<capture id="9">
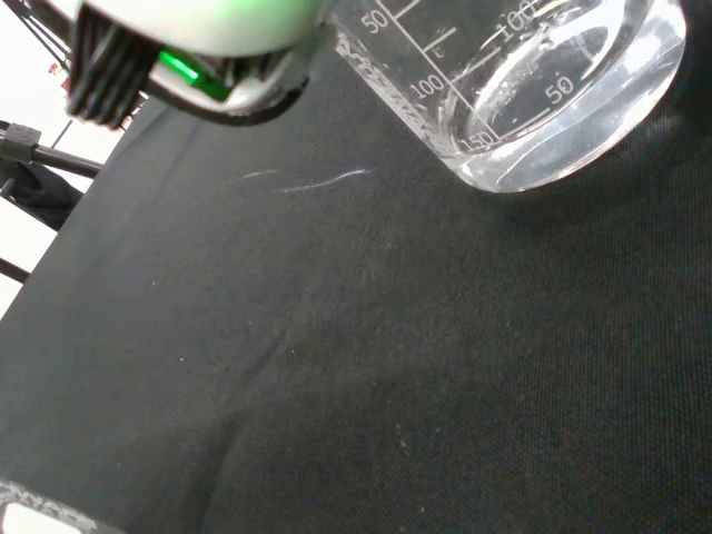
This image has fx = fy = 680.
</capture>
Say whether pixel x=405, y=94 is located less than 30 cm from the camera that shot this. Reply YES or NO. YES
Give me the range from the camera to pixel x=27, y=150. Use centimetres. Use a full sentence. The camera depth at pixel x=27, y=150 is 71.2 cm.
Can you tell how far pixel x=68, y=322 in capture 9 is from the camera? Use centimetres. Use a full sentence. The distance between the lens and pixel x=68, y=322 in capture 9 is 41.7 cm.
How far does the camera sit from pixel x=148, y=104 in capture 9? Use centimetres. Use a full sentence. The distance from the camera to pixel x=148, y=104 in capture 9 is 74.0 cm.
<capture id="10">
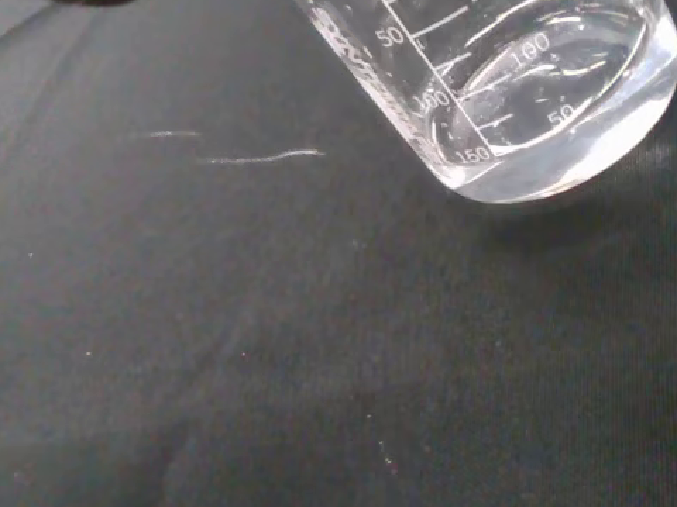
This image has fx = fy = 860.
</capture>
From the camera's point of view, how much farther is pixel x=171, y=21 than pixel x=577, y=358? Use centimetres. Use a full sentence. The depth offset of pixel x=171, y=21 relative to pixel x=577, y=358 is 26.5 cm.
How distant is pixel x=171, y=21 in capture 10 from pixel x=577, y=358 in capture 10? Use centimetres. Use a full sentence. distance from pixel x=577, y=358 in capture 10 to pixel x=171, y=21 in capture 10 is roughly 32.5 cm
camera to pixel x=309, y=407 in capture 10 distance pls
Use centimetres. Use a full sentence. The distance from the camera to pixel x=309, y=407 in capture 10 is 19.9 cm.
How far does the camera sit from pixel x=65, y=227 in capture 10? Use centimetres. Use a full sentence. Pixel x=65, y=227 in capture 10 has a depth from the camera of 35.2 cm.
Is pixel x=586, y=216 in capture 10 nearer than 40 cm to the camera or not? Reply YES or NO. YES
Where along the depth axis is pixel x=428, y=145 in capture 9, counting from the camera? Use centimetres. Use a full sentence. In camera coordinates, pixel x=428, y=145 in capture 9 has a depth of 16.8 cm.
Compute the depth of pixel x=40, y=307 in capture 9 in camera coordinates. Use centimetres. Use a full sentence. The range from the camera to pixel x=40, y=307 in capture 9 is 50.5 cm.
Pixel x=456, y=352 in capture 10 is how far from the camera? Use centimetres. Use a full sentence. Pixel x=456, y=352 in capture 10 sits 18.3 cm from the camera.
